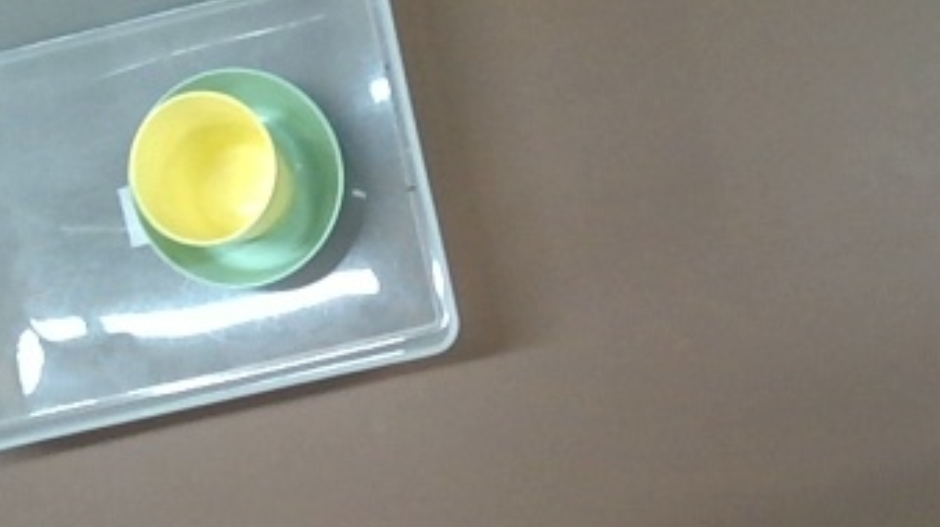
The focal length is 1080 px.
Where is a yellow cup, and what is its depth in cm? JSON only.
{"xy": [206, 173], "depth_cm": 56.1}
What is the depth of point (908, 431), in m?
0.637
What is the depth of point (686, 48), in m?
0.622
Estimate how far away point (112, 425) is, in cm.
64.9
